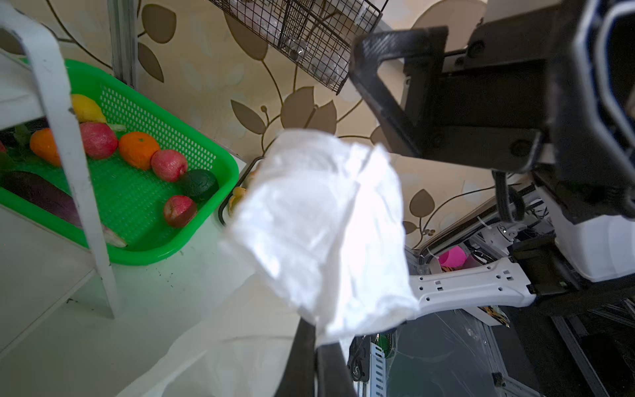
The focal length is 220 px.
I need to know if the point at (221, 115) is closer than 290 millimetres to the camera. no
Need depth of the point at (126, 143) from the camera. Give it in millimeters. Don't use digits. four hundred twelve millimetres
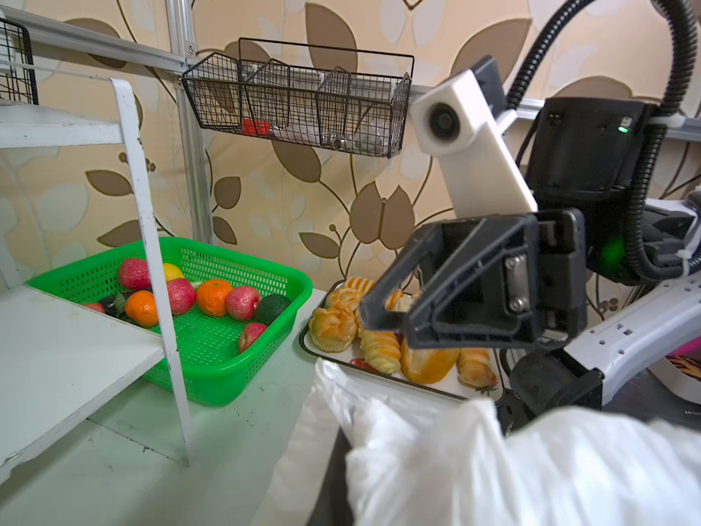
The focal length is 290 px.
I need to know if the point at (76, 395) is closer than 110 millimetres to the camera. no
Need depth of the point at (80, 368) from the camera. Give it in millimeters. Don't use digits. two hundred forty-one millimetres
